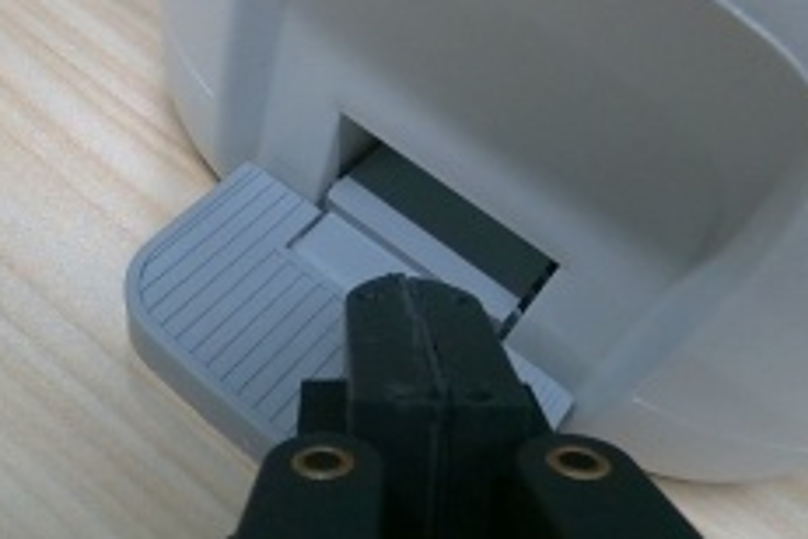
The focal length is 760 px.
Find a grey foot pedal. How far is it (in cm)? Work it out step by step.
Pixel: (243, 278)
Edges: (165, 380), (357, 227)
Size in the image = √((357 - 165)² + (380 - 227)²) = 246 px
True size ≈ 4.1 cm
Depth = focal length · true size / size in the image = 760 · 4.1 / 246 = 12.7 cm
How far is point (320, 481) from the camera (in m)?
0.066
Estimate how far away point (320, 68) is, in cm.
11.5
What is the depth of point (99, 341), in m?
0.121
